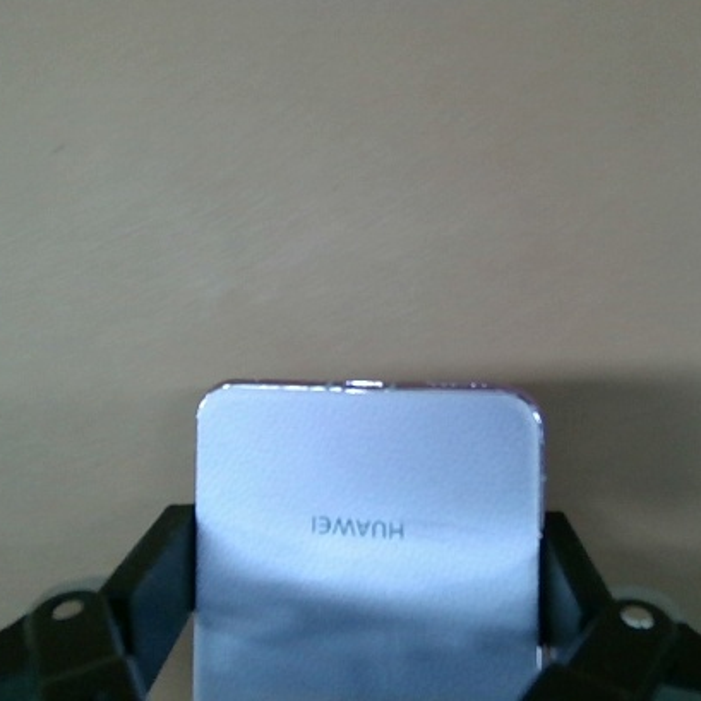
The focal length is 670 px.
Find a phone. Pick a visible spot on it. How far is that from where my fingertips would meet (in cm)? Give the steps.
Where the fingertips would meet: pixel (373, 533), depth ≈ 16.4 cm
Phone: pixel (369, 511), depth ≈ 13.4 cm
Ahead = object depth − fingertip depth = 13.4 − 16.4 = -3.0 cm
Right of the fingertips ≈ 0.1 cm
Down from the fingertips ≈ -1.5 cm
Straight-line distance = √(ahead² + right² + down²) = √((-3.0)² + 0.1² + (-1.5)²) = 3.4 cm
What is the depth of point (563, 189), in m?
0.167
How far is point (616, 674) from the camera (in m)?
0.093
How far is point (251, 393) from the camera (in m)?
0.140
